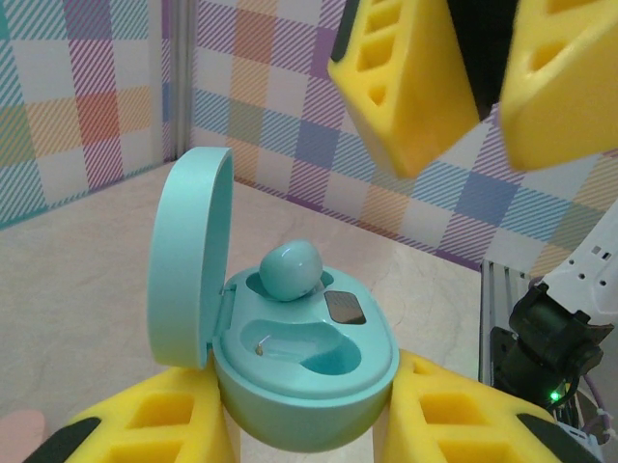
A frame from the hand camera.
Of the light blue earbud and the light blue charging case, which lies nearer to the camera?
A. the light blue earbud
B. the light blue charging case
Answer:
B
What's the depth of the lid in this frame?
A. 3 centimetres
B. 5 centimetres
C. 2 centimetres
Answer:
B
